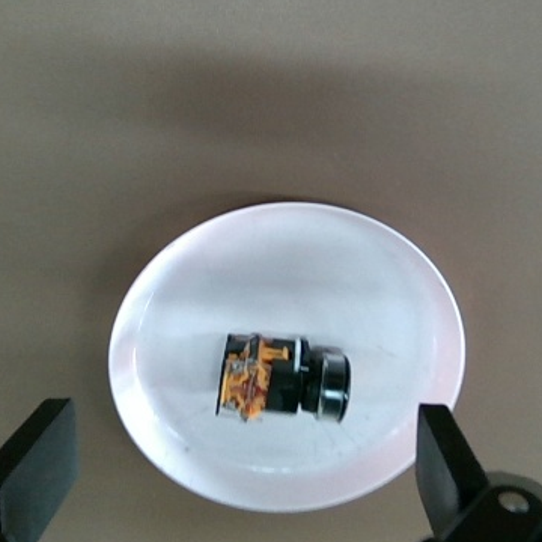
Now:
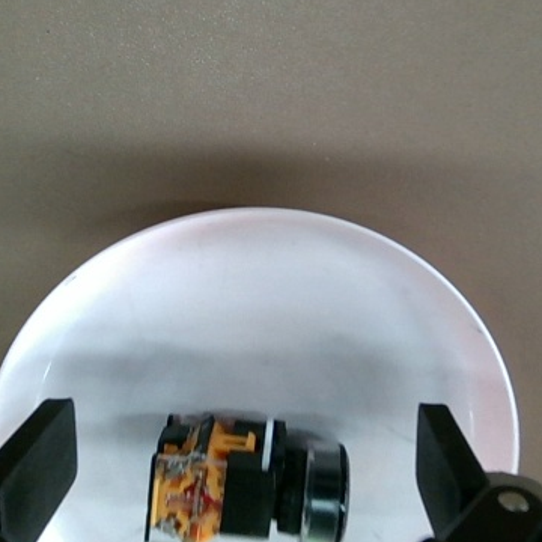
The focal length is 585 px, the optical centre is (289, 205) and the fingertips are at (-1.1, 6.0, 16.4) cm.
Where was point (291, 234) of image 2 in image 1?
[317, 217]
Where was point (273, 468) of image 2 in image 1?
[301, 371]
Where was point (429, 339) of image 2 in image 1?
[408, 288]
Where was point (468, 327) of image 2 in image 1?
[435, 282]
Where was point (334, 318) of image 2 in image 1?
[344, 272]
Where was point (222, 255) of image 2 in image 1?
[268, 229]
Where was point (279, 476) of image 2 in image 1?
[304, 376]
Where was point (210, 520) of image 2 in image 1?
[258, 401]
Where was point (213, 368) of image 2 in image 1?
[259, 303]
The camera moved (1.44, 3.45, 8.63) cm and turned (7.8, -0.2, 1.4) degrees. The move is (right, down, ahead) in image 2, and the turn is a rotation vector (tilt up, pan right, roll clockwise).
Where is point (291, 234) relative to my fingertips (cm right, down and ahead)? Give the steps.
Same point in image 1: (317, 217)
Lens distortion: small
Corrected for the turn = (317, 217) rotated by (-7.8, 0.2, -1.4) degrees = (321, 297)
Parallax in y = 297 - 234 = 63 px
Pixels from centre = 297 - 205 = 92 px
Depth = (focal length × move down - pixels from centre × move ahead) / parallax = (585 × 3.45 - 92 × 8.63) / 63 = (2018.25 - 793.96) / 63 = 1224.29 / 63 = 19.4 cm
Right of the camera = (x - centre x) × depth / focal length = (291 - 289) × 19.4 / 585 = 0.1 cm
Down from the camera = (y - centre y) × depth / focal length = (234 - 205) × 19.4 / 585 = 1.0 cm
From the fingertips = (right, down, depth) - fingertips = (0.1, 1.0, 19.4) - (-1.1, 6.0, 16.4) = (1.2, -5.0, 3.0) cm
Is that point where the fingertips would close? no
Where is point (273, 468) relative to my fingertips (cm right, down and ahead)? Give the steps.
Same point in image 1: (301, 371)
Lens distortion: small
Corrected for the turn = (301, 371) rotated by (-7.8, 0.2, -1.4) degrees = (309, 461)
Parallax in x = 309 - 273 = 36 px
Pixels from centre = 309 - 289 = 20 px
Depth = (focal length × move right - pixels from centre × move ahead) / parallax = (585 × 1.44 - 20 × 8.63) / 36 = (842.4 - 172.6) / 36 = 669.8 / 36 = 18.6 cm
Right of the camera = (x - centre x) × depth / focal length = (273 - 289) × 18.6 / 585 = -0.5 cm
Down from the camera = (y - centre y) × depth / focal length = (468 - 205) × 18.6 / 585 = 8.4 cm
From the fingertips = (right, down, depth) - fingertips = (-0.5, 8.4, 18.6) - (-1.1, 6.0, 16.4) = (0.6, 2.4, 2.2) cm
Is that point where the fingertips would close? no
